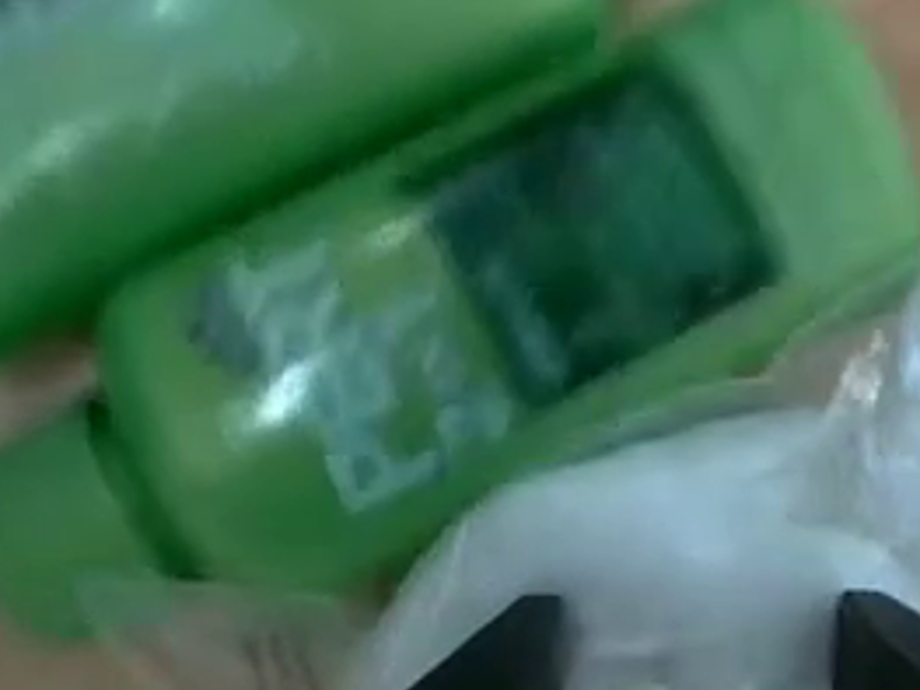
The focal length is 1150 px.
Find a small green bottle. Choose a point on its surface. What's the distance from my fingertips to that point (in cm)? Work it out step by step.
Where the fingertips would meet: at (722, 657), depth ~ 10.9 cm
Small green bottle: at (575, 260), depth ~ 10.9 cm
Forward = object depth - fingertip depth = 10.9 - 10.9 = 0.0 cm
Right of the fingertips ~ -1.4 cm
Down from the fingertips ~ -3.8 cm
Distance = sqrt(forward**2 + right**2 + down**2) = sqrt(0.0**2 + (-1.4)**2 + (-3.8)**2) = 4.0 cm
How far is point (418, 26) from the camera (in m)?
0.110
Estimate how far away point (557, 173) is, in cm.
10.9
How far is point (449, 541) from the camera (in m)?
0.116
